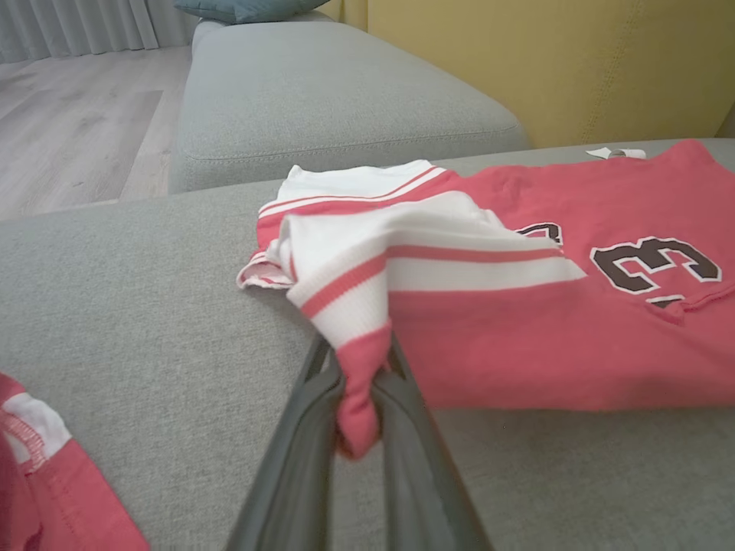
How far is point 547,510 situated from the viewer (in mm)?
134

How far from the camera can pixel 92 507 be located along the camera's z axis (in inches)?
4.95

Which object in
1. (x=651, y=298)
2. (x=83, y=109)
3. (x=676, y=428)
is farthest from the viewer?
(x=83, y=109)

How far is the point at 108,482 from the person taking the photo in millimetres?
135

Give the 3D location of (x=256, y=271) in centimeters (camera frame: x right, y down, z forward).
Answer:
(-6.5, -0.2, 21.6)

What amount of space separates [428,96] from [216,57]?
21.86 inches

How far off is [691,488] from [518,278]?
11.2 cm

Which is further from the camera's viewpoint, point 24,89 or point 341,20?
point 24,89

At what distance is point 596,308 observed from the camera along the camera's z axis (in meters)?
0.14

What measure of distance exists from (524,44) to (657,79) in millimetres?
214

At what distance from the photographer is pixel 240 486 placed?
0.14 meters

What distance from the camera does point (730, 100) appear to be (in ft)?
1.97

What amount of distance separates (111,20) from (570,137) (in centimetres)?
356.0

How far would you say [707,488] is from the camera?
0.461 feet

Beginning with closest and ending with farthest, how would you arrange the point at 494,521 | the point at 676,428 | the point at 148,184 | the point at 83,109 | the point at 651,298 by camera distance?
the point at 494,521, the point at 676,428, the point at 651,298, the point at 148,184, the point at 83,109

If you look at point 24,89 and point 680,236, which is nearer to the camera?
point 680,236

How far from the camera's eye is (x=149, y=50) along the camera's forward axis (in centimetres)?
281.5

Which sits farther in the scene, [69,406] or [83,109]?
[83,109]

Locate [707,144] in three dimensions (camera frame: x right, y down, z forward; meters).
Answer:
(0.426, -0.165, 0.472)

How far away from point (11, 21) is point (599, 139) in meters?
3.92

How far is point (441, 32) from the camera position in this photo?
2.917 feet

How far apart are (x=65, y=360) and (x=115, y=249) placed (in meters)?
0.10

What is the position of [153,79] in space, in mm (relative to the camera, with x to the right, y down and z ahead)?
(-1238, -1136, 2132)
